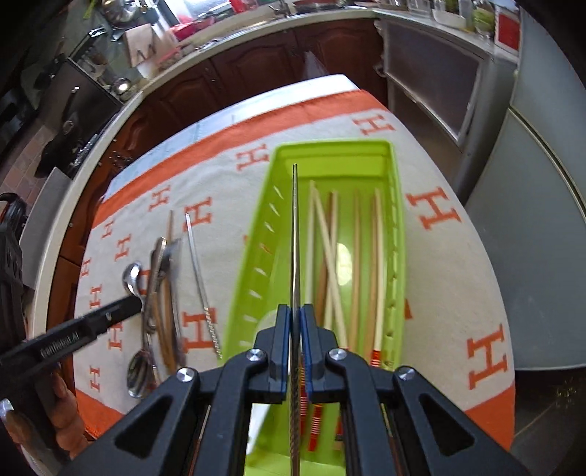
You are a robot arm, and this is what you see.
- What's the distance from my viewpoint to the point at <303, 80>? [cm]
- 78.0 cm.
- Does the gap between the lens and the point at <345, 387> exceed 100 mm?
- no
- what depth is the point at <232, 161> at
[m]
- That's 0.297 m.
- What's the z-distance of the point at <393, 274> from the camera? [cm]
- It's 15.0 cm away.
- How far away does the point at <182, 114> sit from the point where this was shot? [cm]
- The camera is 82.5 cm from the point at <182, 114>.
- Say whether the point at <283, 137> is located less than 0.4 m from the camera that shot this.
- yes
